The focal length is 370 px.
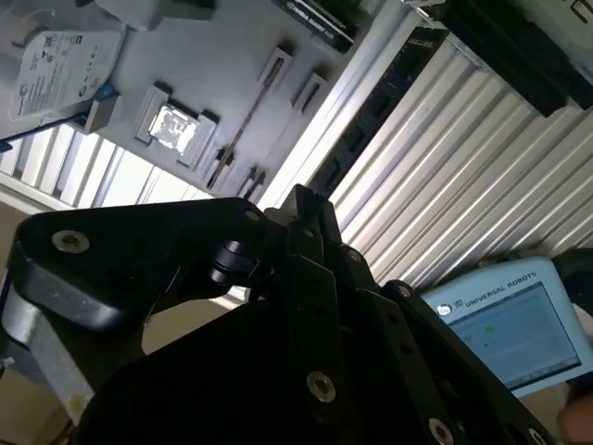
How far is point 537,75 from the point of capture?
0.620ft

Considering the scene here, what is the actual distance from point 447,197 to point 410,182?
0.045 metres

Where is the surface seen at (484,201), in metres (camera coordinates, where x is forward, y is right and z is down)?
(0.387, 0.200, -0.022)

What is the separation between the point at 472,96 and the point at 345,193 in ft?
0.486

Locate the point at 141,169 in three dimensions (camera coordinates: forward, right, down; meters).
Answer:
(0.370, -0.157, -0.054)

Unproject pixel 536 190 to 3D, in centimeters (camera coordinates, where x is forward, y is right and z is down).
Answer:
(38.0, 25.2, -3.3)

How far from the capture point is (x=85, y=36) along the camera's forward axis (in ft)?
0.805

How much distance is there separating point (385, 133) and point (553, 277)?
24.4 cm

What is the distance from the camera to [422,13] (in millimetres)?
286

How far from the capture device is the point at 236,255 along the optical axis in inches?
4.10

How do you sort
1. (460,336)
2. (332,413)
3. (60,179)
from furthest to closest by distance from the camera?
1. (460,336)
2. (60,179)
3. (332,413)

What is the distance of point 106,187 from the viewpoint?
380 millimetres

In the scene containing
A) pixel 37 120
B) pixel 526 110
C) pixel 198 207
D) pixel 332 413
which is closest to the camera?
pixel 332 413

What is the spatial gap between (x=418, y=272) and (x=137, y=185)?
328mm

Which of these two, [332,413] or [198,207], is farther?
[198,207]

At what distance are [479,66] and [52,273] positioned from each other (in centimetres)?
35.2

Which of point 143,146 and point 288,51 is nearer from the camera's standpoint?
point 288,51

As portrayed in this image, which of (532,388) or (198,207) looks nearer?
(198,207)

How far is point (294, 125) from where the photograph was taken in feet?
1.115

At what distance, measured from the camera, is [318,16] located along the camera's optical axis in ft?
0.773

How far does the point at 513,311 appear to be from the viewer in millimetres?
417

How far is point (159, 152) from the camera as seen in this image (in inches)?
13.80

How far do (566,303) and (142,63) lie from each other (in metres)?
0.502
